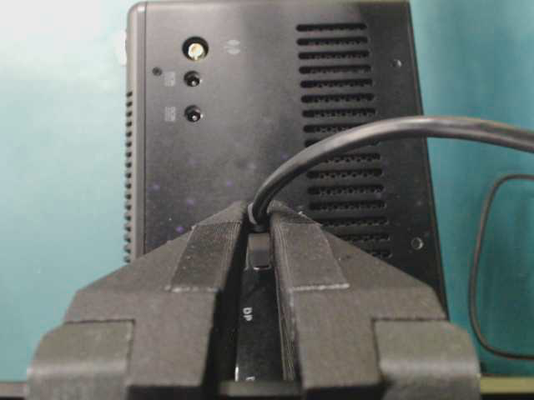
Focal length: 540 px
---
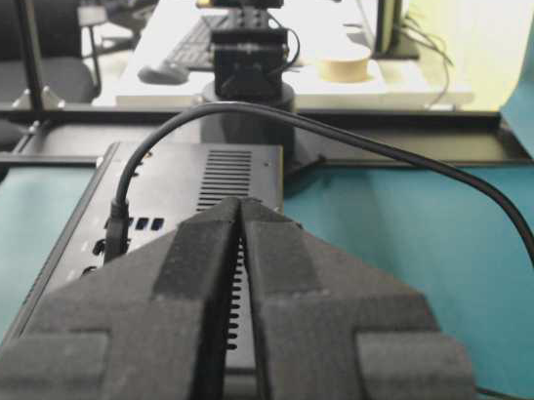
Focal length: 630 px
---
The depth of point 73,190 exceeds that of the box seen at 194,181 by 31.8 centimeters.
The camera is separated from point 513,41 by 128.0 centimeters.
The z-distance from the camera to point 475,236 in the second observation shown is 65.3 centimeters.
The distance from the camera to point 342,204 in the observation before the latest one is 20.1 centimeters.
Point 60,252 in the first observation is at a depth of 36.4 centimeters.
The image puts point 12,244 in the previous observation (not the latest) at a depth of 36.3 centimeters.
